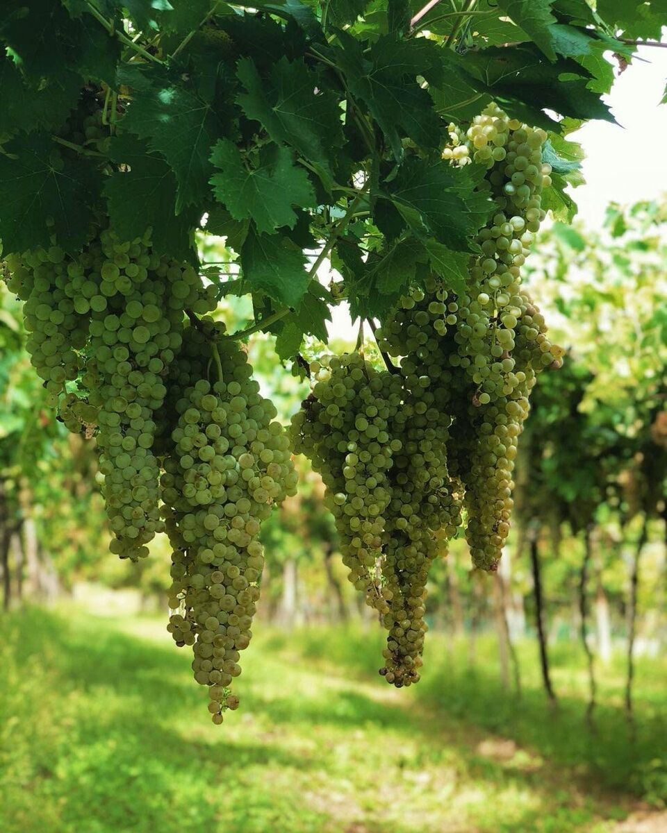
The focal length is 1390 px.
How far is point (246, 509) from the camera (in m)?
1.044
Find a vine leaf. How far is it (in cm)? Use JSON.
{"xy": [534, 82], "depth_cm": 102.0}
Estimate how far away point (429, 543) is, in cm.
113.1
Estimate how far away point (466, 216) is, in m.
1.011
